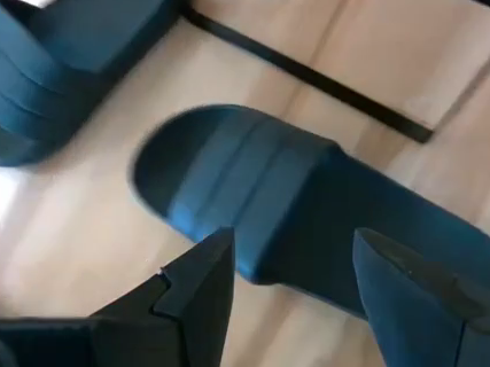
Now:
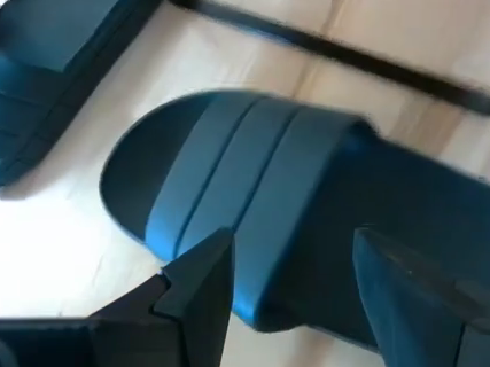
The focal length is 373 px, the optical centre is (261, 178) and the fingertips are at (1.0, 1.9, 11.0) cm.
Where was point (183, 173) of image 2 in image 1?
[201, 172]
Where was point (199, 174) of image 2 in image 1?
[214, 176]
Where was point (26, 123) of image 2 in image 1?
[62, 113]
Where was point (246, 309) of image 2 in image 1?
[245, 268]
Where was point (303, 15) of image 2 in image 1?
[296, 47]
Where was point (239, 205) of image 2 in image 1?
[242, 201]
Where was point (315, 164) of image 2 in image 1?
[300, 174]
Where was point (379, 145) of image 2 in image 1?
[346, 162]
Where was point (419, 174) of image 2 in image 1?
[372, 187]
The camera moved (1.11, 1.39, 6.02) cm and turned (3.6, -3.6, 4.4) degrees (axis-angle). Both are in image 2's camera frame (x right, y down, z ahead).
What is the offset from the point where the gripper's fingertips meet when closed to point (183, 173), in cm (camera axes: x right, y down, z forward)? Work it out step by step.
Same point in image 1: (201, 172)
Lens distortion: small
With the camera's turn undone = (201, 172) rotated by (-3.6, 3.6, -4.4) degrees = (225, 199)
Shift in x = 225 − 183 = 42 px
Pixels from centre = 225 − 261 = -36 px
Depth = (focal length × move right − pixels from centre × move ahead) / shift = (373 × 1.11 − (-36) × 6.02) / 42 = (414.03 − (-216.72)) / 42 = 630.75 / 42 = 15.0 cm
Right of the camera = (x − centre x) × depth / focal length = (183 − 261) × 15.0 / 373 = -3.1 cm
Down from the camera = (y − centre y) × depth / focal length = (173 − 178) × 15.0 / 373 = -0.2 cm
Offset = (right, down, depth) − fingertips = (-3.1, -0.2, 15.0) − (1.0, 1.9, 11.0) = (-4.1, -2.1, 4.0) cm
Between the fingers? no
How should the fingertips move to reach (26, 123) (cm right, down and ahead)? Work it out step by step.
Same point in image 1: (62, 113)
Lens distortion: small
With the camera's turn undone = (62, 113) rotated by (-3.6, 3.6, -4.4) degrees = (89, 152)
Shift in x = 89 − 26 = 63 px
Pixels from centre = 89 − 261 = -172 px
Depth = (focal length × move right − pixels from centre × move ahead) / shift = (373 × 1.11 − (-172) × 6.02) / 63 = (414.03 − (-1035.44)) / 63 = 1449.47 / 63 = 23.0 cm
Right of the camera = (x − centre x) × depth / focal length = (26 − 261) × 23.0 / 373 = -14.5 cm
Down from the camera = (y − centre y) × depth / focal length = (123 − 178) × 23.0 / 373 = -3.4 cm
Offset = (right, down, depth) − fingertips = (-14.5, -3.4, 23.0) − (1.0, 1.9, 11.0) = (-15.5, -5.3, 12.0) cm
Between the fingers? no
